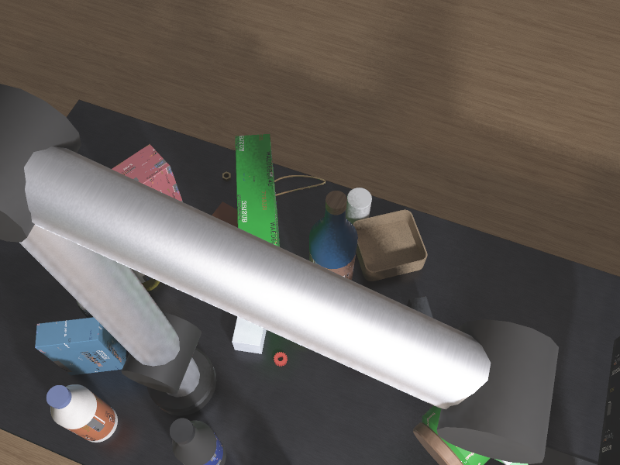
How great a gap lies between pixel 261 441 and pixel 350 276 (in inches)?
12.04

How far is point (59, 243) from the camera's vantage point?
54.9 cm

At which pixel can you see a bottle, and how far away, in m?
[334, 238], 0.934 m

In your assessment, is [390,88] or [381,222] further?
[390,88]

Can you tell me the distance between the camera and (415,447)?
101.1 cm

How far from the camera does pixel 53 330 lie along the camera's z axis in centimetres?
93.6

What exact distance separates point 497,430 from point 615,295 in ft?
2.568

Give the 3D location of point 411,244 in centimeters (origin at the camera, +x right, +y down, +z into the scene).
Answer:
(19.1, 2.3, 117.7)

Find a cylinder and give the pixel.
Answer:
(358,204)

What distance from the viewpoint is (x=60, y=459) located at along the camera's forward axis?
5.830 feet

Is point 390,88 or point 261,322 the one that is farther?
point 390,88

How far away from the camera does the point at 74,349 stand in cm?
95.2

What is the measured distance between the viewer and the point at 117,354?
3.363 ft

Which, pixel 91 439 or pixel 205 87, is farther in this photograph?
pixel 205 87

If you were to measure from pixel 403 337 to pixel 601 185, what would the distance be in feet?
6.488

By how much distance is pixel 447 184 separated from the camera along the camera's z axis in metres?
2.204

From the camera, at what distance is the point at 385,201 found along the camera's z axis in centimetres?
122.4

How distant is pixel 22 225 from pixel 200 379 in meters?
0.613

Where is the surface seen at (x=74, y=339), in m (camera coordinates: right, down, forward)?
(-0.350, 0.158, 0.930)
